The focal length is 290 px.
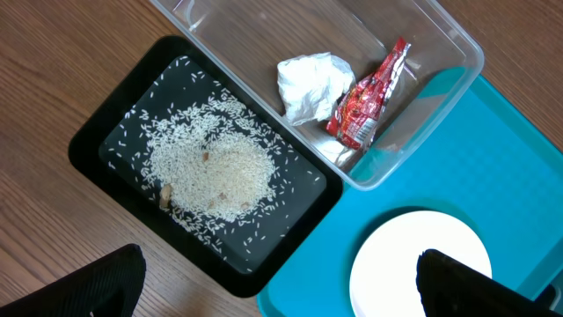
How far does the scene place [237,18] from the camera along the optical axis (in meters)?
0.354

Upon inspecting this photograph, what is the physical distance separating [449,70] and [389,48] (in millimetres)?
80

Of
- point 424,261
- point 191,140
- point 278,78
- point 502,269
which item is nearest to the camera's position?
point 424,261

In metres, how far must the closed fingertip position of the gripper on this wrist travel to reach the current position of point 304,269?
0.296

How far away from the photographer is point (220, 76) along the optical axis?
35.0 cm

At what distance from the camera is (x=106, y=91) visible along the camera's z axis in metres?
0.348

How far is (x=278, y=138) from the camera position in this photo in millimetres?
361

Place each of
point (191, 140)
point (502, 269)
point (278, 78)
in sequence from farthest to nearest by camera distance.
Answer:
point (502, 269), point (191, 140), point (278, 78)

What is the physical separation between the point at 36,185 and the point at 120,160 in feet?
0.349

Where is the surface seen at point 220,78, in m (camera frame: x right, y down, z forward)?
(-0.077, -0.099, 0.352)

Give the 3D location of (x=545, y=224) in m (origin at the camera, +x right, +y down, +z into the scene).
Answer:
(0.363, 0.089, 0.390)

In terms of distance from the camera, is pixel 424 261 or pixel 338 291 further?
pixel 338 291

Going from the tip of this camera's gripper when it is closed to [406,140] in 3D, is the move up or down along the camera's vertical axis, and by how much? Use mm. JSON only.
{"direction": "up", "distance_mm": 53}

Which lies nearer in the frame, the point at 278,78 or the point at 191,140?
the point at 278,78

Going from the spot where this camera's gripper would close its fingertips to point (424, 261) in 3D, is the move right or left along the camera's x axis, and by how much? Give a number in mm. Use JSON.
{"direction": "right", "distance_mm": 47}

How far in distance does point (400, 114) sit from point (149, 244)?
35.7 centimetres

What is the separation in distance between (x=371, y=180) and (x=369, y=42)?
7.56 inches

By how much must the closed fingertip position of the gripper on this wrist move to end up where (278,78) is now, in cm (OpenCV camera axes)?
(-0.4, -12.7, 23.4)

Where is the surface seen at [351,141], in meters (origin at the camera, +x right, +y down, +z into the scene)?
(0.084, -0.022, 0.349)

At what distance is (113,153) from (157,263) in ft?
0.486

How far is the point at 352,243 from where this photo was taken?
37.3cm

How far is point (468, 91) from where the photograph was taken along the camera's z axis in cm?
37.4

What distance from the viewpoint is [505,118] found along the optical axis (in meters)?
0.377

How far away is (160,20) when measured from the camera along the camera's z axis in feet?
1.146

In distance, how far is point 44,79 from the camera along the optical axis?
342mm

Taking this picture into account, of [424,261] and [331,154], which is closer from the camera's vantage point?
[424,261]

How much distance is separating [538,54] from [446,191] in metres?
0.226
